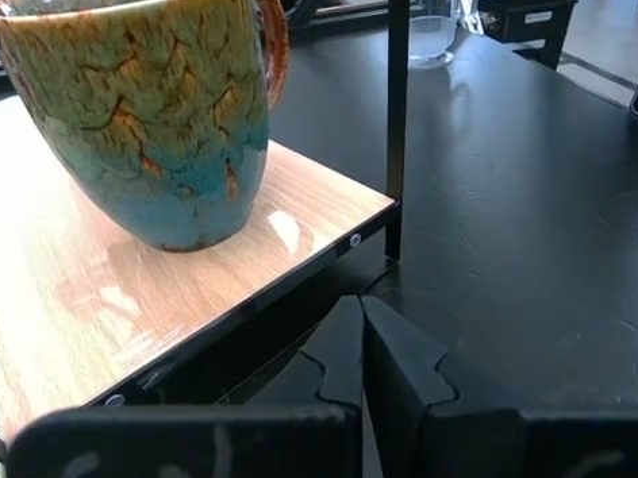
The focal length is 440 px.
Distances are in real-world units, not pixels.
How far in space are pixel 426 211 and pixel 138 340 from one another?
0.20 metres

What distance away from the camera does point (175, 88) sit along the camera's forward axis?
0.513 ft

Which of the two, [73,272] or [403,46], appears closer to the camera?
[403,46]

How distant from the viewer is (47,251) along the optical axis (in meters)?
0.23

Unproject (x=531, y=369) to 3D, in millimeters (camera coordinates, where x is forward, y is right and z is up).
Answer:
(203, 100, -61)

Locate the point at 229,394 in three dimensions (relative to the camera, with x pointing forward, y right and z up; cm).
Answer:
(20.9, -4.3, -7.5)

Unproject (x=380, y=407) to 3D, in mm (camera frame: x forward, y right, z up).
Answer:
(82, 12, -32)

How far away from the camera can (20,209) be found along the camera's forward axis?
0.878 ft

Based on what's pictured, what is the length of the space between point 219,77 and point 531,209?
0.740ft

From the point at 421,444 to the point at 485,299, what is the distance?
0.19 meters

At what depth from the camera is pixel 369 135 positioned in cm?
39.7

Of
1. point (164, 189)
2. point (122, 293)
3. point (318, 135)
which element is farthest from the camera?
point (318, 135)

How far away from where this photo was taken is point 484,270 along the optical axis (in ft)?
0.84

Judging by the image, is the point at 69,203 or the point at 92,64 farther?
the point at 69,203

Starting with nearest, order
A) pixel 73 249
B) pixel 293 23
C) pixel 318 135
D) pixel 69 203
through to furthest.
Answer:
pixel 73 249 < pixel 69 203 < pixel 318 135 < pixel 293 23

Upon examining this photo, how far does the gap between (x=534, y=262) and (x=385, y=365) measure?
0.699 feet

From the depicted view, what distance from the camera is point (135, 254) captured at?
0.740 feet

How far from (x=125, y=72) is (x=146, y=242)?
3.80 inches

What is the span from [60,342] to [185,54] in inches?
5.08

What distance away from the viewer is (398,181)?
234 millimetres

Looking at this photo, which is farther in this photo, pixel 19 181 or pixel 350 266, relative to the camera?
pixel 19 181

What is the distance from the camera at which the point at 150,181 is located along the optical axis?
0.577 ft

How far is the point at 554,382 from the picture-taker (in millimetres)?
197
